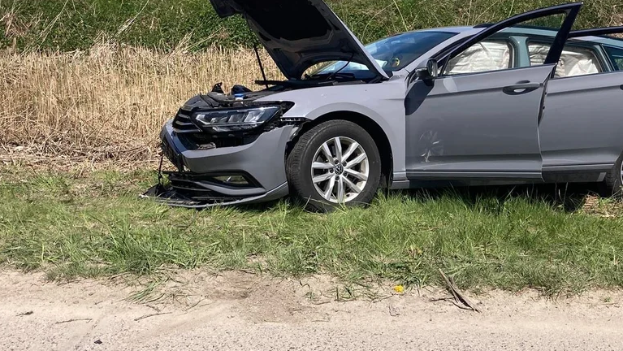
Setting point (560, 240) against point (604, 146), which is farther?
point (604, 146)

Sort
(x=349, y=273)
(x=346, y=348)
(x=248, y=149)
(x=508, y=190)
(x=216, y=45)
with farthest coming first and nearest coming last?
(x=216, y=45) > (x=508, y=190) > (x=248, y=149) > (x=349, y=273) > (x=346, y=348)

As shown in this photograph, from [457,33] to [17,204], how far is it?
3.88 metres

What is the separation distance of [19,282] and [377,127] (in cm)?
287

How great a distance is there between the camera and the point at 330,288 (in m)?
4.72

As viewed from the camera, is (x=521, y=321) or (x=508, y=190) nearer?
(x=521, y=321)

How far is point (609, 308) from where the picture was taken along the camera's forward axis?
14.3 feet

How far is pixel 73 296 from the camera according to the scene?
476 centimetres

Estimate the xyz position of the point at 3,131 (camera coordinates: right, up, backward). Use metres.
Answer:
(-3.64, 0.53, -10.18)

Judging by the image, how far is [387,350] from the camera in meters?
3.94

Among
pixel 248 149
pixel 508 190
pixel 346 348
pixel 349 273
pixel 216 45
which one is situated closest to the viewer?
pixel 346 348

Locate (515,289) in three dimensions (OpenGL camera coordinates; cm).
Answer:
(116, -65, -461)

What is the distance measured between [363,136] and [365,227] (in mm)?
1073

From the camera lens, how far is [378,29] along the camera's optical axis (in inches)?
632

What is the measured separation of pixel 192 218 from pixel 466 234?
211cm

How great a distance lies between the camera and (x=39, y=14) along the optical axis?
16.7 m

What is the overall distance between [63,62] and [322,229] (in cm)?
701

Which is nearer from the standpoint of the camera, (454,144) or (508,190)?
(454,144)

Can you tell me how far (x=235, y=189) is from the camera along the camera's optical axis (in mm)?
6281

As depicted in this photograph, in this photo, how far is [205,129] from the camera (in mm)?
6354

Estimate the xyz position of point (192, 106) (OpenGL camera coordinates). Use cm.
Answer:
(-95, 56, -676)

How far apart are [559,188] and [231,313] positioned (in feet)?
14.6

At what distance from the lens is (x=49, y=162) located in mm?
9463
